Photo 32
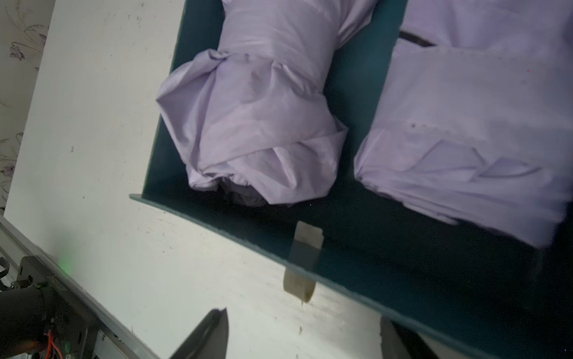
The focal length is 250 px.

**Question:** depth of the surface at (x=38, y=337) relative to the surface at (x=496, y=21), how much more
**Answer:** Approximately 19.8 centimetres.

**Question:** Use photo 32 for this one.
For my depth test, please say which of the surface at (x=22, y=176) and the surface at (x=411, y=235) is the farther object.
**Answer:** The surface at (x=22, y=176), I'd say.

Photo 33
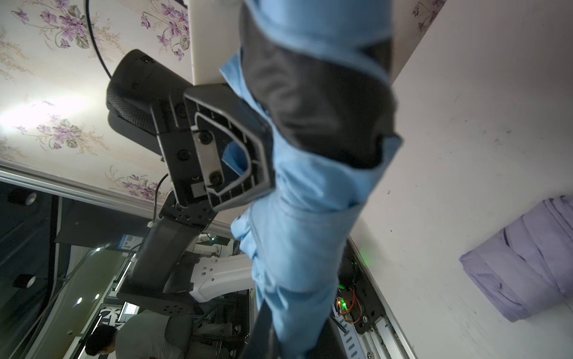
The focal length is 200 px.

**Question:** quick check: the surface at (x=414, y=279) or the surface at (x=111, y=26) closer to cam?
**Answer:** Closer: the surface at (x=414, y=279)

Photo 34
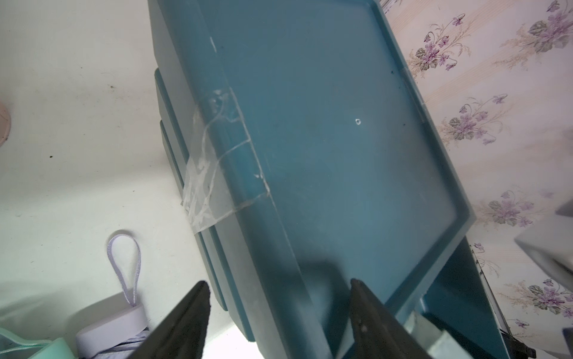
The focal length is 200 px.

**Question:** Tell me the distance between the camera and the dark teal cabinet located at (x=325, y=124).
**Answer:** 12.0 centimetres or so.

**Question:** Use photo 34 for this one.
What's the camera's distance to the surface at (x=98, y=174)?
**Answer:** 24.2 centimetres or so.

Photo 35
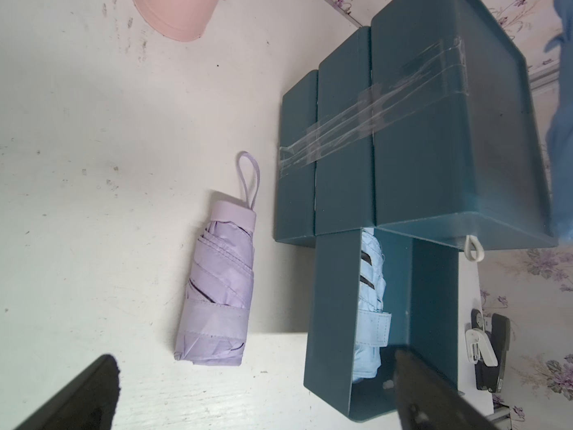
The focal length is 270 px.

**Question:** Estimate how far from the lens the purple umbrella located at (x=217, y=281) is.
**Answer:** Its depth is about 27.4 centimetres.

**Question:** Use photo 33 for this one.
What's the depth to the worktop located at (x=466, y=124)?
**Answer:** Roughly 33.0 centimetres.

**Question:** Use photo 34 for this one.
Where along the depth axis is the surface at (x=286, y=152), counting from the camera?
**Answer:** It's about 10.1 centimetres away.

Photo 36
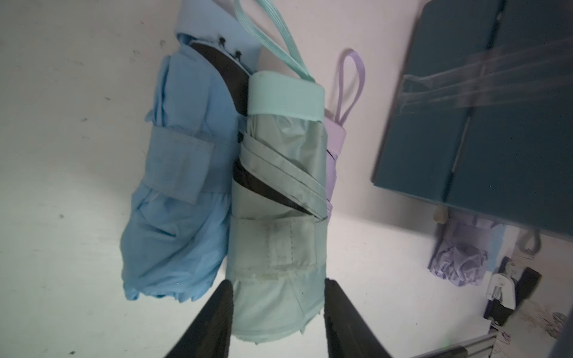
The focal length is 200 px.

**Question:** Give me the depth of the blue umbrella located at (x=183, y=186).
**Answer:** Close to 10.4 centimetres.

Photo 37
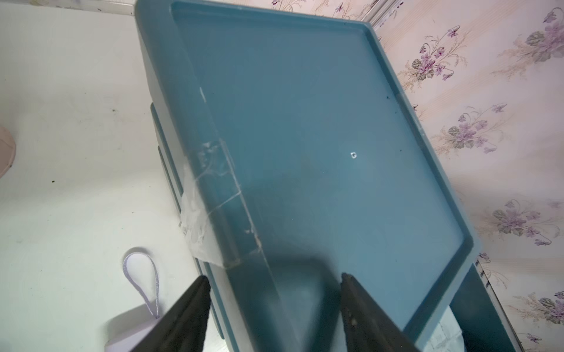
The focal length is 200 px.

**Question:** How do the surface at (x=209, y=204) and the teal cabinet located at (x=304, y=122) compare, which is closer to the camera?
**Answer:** It's the surface at (x=209, y=204).

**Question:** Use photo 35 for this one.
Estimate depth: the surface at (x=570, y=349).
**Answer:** I'd estimate 66.8 centimetres.

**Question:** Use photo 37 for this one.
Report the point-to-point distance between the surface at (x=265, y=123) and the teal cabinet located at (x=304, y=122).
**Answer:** About 2.7 centimetres.

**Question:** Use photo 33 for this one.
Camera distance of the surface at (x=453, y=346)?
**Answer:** 25.7 centimetres or so.

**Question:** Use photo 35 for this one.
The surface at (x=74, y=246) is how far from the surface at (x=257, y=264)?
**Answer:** I get 19.4 centimetres.

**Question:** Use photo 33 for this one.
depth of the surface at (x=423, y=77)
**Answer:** It's about 43.8 centimetres away.

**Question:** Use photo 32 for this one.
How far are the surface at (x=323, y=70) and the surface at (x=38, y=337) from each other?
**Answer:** roughly 37.8 centimetres

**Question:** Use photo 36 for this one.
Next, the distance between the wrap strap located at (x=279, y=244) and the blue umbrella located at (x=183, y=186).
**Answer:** About 6.2 centimetres apart.

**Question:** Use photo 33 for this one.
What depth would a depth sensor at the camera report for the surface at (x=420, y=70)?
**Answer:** It's roughly 45.0 centimetres from the lens.

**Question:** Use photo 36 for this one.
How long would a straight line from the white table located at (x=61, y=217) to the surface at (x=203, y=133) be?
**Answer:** About 10.7 centimetres, straight-line.

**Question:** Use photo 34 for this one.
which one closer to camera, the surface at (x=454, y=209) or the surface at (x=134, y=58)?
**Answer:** Going with the surface at (x=454, y=209).

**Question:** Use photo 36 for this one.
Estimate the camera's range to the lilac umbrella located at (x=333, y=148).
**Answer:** Depth: 17.8 centimetres.

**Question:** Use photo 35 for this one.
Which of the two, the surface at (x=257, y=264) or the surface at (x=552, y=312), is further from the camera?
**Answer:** The surface at (x=552, y=312) is the more distant one.

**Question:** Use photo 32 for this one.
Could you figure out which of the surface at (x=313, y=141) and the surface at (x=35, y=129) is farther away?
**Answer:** The surface at (x=35, y=129) is deeper.

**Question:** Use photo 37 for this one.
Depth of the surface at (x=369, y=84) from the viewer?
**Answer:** 16.3 centimetres or so.

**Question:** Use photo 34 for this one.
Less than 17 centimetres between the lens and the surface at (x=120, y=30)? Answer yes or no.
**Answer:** No.

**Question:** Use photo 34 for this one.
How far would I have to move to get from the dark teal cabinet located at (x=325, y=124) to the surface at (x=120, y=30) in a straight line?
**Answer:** Around 36.3 centimetres, point to point.

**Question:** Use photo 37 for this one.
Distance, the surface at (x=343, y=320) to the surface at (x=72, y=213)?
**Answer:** It's about 30.2 centimetres.

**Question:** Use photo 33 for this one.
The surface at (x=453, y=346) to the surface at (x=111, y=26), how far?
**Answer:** I'd say 79.0 centimetres.

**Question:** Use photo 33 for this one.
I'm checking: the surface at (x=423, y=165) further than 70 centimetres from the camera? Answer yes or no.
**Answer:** No.

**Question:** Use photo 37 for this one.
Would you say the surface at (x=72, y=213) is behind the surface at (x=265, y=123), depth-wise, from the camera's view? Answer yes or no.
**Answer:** Yes.

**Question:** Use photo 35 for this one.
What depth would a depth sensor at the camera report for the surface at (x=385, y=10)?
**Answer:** I'd estimate 27.6 centimetres.

